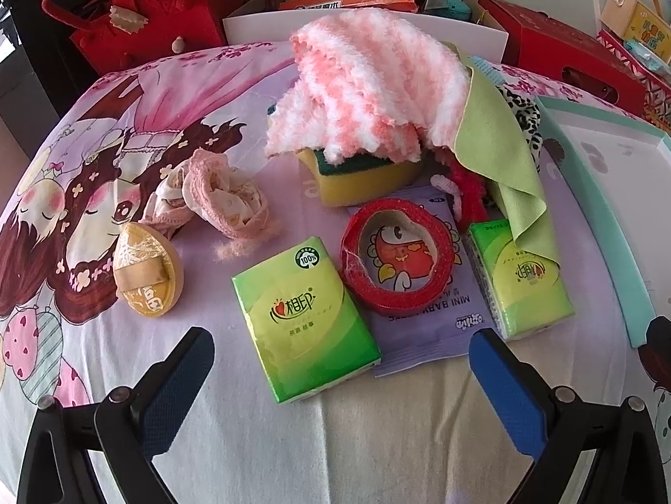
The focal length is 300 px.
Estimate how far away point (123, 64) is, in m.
0.35
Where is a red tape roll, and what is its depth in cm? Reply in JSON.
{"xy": [386, 210], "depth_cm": 14.6}
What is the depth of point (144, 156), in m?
0.21
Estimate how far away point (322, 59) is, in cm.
14.7
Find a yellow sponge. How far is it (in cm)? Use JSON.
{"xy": [364, 177], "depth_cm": 15.4}
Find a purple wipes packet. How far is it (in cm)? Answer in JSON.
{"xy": [438, 332], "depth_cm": 12.9}
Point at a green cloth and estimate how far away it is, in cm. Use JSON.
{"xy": [489, 146], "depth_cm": 12.6}
